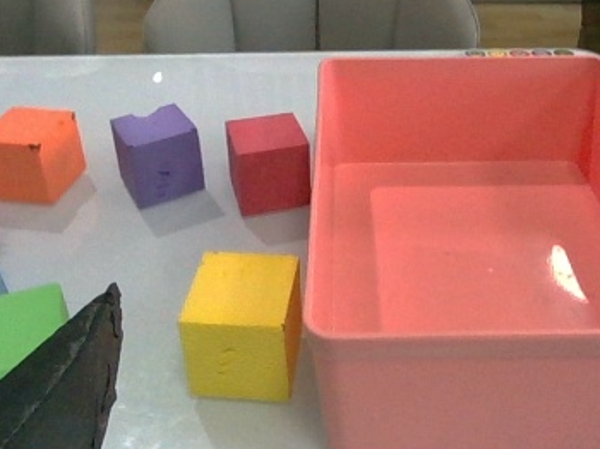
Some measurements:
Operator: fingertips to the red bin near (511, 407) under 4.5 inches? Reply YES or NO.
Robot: NO.
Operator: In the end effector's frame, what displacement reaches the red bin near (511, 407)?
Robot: Right by 3.4 inches / down by 8.2 inches / forward by 6.0 inches.
